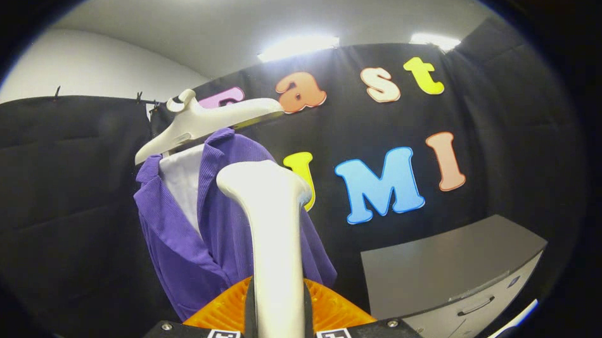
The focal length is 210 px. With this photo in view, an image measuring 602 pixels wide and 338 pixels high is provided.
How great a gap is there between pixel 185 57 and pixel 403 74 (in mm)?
2917

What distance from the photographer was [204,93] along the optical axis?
962mm

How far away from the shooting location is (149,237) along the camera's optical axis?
13.87 inches

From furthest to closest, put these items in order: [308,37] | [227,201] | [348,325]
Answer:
[308,37], [227,201], [348,325]

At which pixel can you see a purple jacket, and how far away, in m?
(220, 226), 0.308 m

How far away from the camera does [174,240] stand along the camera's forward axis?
297 millimetres

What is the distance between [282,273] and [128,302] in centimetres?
97.5

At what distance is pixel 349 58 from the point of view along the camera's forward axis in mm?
917

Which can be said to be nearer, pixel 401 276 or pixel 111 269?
pixel 401 276

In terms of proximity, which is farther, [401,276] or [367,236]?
[367,236]

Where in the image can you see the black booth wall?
(56, 207)

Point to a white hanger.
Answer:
[201, 122]

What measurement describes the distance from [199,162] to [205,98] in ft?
2.647

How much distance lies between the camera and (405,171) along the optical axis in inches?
32.52

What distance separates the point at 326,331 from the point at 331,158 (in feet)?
2.760

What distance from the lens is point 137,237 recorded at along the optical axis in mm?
696

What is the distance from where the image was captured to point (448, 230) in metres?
0.765

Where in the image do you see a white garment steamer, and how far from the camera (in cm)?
[274,251], 11.5 cm

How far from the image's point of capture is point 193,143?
0.370 m

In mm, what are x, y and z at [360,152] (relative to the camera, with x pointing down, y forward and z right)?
(-86, 867, 255)

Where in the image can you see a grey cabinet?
(455, 276)

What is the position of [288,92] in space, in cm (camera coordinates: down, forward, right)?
(-42.6, 93.5, -5.3)
